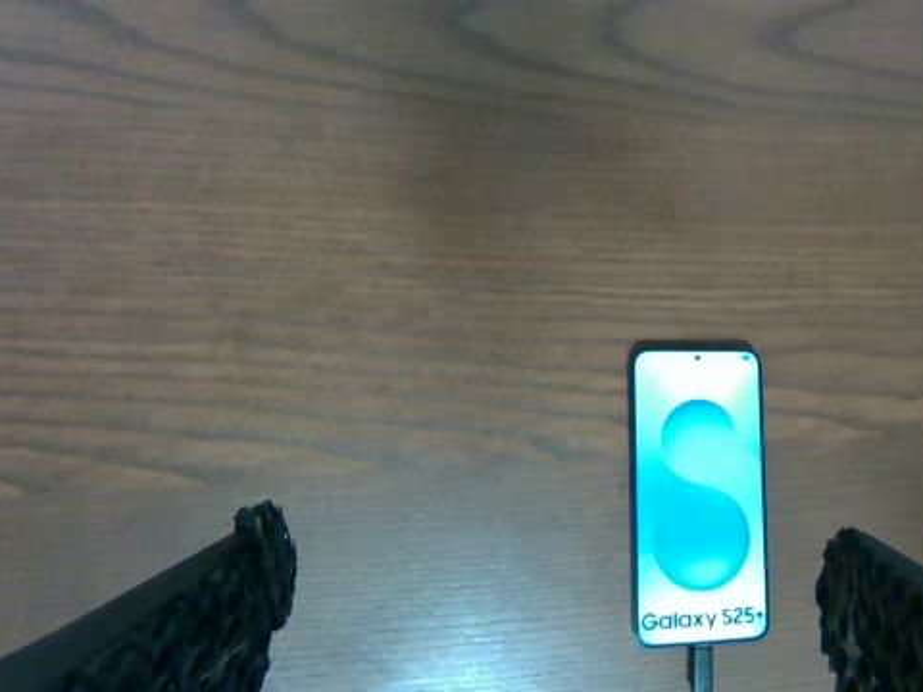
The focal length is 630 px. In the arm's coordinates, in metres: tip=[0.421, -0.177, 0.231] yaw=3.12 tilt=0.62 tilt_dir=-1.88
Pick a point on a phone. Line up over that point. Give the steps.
Phone: at (695, 377)
Going straight down, the gripper lands at: (464, 470)
Offset right in the picture ≈ 0.123 m
Offset up in the picture ≈ 0.051 m
Picture right, in the arm's axes = (cos(yaw), sin(yaw)) = (cos(3.12), sin(3.12)) = (-1.000, 0.022)
Picture up, in the arm's axes = (-sin(yaw), cos(yaw)) = (-0.022, -1.000)
Move = offset right × picture right + offset up × picture up = 0.123 × (-1.000, 0.022) + 0.051 × (-0.022, -1.000) = (-0.124, -0.048) m
Target = tip + move = (0.421, -0.177) + (-0.124, -0.048) = (0.297, -0.225) m
Distance to move = √((-0.124)² + (-0.048)²) = 0.133 m
Lined up before moving (within 0.02 m)? 0.133 ≥ 0.02, so no
